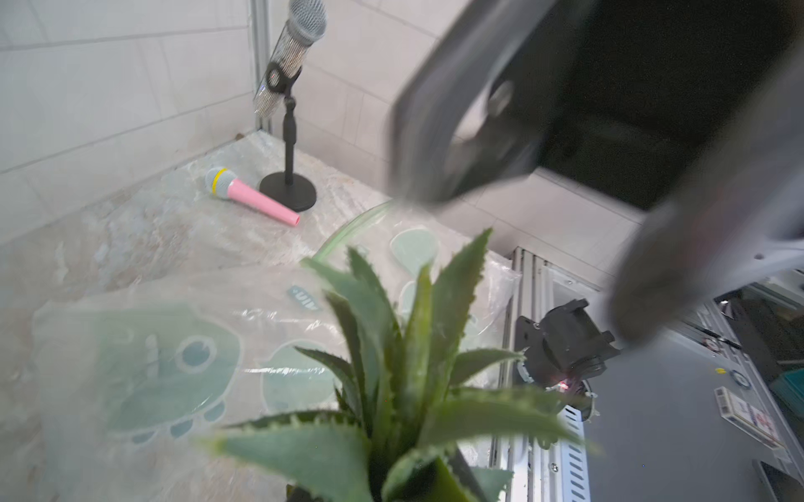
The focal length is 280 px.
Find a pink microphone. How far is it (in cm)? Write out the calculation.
Position in the image: (224, 185)
Edges: (207, 173), (288, 224)
Size in pixels = √((288 - 207)² + (224 - 173)²) = 96 px
True size ≈ 16.8 cm
Distance = focal length · true size / size in pixels = 280 · 16.8 / 96 = 49.0 cm
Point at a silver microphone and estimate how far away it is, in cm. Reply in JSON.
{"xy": [305, 25], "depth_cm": 36.4}
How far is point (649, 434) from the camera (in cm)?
46.4
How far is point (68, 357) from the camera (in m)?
0.32
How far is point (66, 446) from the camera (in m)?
0.27
